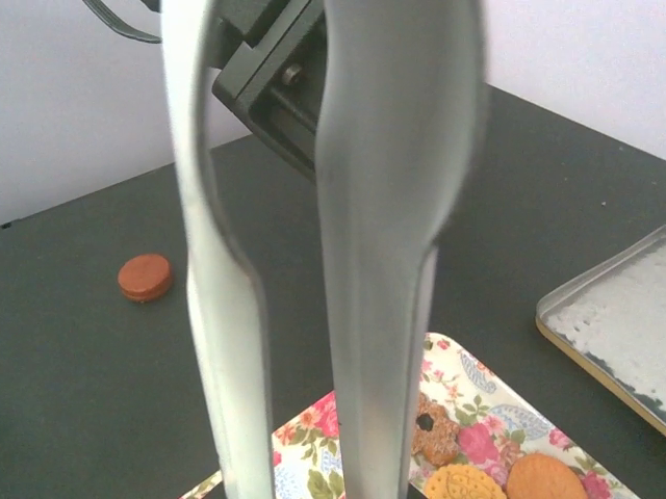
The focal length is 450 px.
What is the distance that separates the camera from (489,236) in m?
0.423

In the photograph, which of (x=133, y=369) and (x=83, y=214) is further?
(x=83, y=214)

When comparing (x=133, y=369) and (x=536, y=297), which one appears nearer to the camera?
(x=133, y=369)

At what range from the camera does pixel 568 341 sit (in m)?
0.335

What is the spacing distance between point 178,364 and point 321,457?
0.414 feet

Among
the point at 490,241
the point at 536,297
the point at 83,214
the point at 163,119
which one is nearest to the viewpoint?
the point at 536,297

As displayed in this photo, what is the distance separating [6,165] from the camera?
478 mm

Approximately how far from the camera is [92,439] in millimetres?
285

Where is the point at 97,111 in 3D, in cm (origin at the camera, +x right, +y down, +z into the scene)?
(-27.2, -15.9, 50.2)

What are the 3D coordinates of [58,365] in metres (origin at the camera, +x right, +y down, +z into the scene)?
(-0.207, 0.088, 0.326)

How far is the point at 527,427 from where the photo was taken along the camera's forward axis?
28.6 centimetres

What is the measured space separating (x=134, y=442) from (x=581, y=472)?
0.272 meters

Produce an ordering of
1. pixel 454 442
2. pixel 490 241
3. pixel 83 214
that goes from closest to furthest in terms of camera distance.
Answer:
1. pixel 454 442
2. pixel 490 241
3. pixel 83 214

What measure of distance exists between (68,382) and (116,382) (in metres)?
0.036

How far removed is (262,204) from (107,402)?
237 millimetres

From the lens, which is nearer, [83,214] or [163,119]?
[83,214]

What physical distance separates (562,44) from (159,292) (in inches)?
21.56

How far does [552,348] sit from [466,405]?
84 millimetres

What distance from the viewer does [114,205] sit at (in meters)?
0.468

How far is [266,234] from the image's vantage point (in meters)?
0.430

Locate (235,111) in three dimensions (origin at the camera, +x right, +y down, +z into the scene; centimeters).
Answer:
(-3.0, -4.2, 13.7)

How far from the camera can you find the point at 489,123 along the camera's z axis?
57.3 cm

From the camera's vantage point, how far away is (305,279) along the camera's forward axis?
0.387 m
